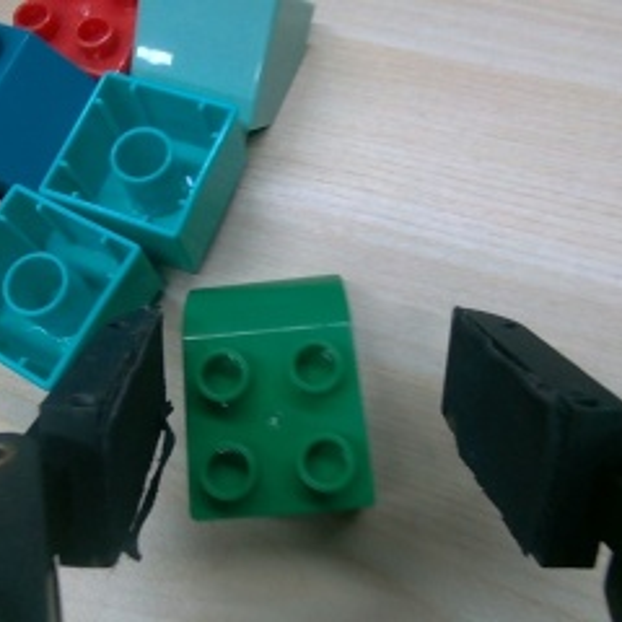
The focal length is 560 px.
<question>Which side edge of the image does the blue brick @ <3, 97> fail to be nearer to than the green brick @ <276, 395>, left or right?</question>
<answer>right</answer>
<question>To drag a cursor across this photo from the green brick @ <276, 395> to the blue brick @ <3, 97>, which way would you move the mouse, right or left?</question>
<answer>left</answer>
